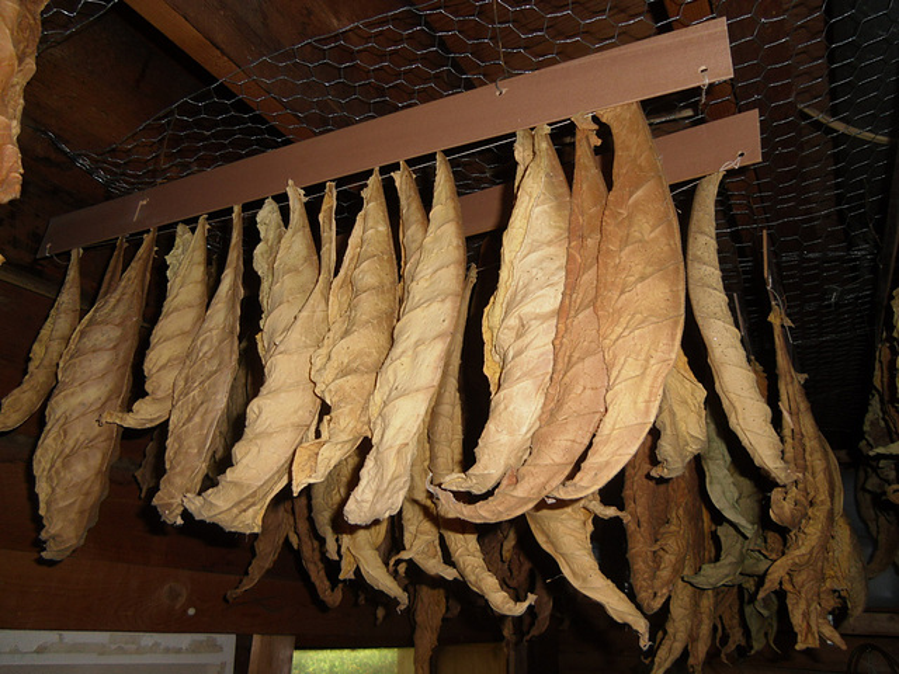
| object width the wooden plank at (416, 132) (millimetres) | 69 |
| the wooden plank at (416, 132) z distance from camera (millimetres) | 1261 |
